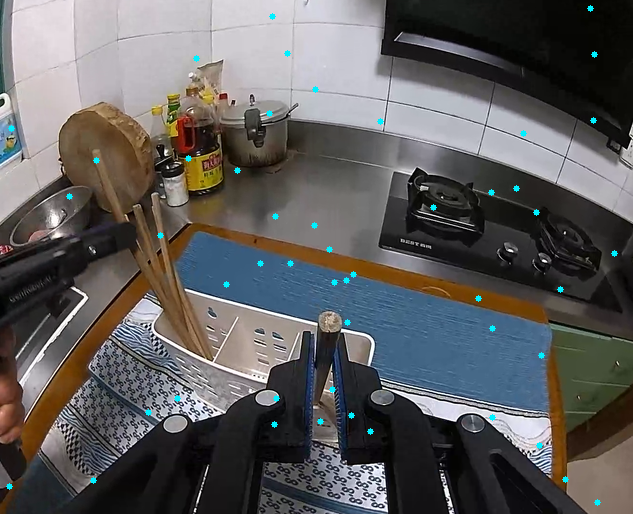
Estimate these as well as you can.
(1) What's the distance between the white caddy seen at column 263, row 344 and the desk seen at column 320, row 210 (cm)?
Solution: 47.2
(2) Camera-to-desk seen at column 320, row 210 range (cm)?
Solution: 71.0
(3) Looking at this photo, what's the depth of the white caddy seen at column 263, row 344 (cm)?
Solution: 28.7
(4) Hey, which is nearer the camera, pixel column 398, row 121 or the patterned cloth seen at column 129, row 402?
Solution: patterned cloth seen at column 129, row 402
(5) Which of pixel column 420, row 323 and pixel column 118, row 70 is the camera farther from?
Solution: pixel column 118, row 70
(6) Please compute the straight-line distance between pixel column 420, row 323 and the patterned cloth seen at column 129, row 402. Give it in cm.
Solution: 42.8
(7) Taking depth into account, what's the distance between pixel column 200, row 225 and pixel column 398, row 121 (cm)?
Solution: 68.4
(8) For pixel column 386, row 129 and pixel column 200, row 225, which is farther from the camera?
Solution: pixel column 386, row 129
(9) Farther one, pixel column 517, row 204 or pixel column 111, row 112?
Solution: pixel column 517, row 204
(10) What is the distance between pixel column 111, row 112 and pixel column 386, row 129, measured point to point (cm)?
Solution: 81.2
